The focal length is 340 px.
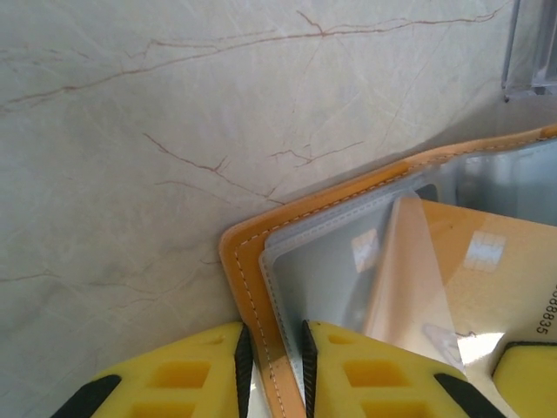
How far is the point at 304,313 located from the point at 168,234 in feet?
0.139

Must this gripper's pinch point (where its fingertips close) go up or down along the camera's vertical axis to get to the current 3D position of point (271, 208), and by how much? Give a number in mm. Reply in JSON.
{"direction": "up", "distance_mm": 36}

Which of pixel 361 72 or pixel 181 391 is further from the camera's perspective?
pixel 361 72

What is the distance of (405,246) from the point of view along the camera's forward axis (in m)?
0.099

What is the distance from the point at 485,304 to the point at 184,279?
0.084 metres

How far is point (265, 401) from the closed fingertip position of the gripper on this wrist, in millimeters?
22

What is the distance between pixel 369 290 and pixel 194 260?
5.2cm

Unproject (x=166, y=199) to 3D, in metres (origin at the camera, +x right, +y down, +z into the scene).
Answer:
(-0.023, -0.002, 0.073)

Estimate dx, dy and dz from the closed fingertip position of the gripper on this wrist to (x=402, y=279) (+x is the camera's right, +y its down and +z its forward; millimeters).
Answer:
(37, -15, 8)

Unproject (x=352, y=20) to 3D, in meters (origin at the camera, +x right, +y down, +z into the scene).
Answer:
(0.019, -0.045, 0.080)

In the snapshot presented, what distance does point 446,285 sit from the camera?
9.8cm

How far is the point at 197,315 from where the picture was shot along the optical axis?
0.276 ft

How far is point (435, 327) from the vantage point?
0.103 m

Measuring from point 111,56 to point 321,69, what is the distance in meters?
0.045

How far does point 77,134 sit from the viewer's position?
0.203 feet

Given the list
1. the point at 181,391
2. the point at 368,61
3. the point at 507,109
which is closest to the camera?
the point at 181,391

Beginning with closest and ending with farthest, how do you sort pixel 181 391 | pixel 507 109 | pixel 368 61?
pixel 181 391
pixel 368 61
pixel 507 109

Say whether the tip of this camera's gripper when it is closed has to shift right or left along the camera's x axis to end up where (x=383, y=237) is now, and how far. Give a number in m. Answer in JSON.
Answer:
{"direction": "right", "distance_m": 0.031}

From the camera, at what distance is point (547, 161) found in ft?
0.345

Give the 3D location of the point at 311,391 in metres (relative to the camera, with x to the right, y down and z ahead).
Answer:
(0.009, 0.041, 0.077)

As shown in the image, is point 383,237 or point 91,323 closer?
point 91,323

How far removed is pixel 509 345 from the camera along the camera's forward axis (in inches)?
3.87

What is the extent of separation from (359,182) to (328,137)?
1.6 cm

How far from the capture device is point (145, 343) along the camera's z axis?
0.263 feet

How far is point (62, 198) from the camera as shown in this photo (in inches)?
2.51

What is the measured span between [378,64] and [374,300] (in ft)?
0.215

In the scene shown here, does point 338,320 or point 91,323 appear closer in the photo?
point 91,323
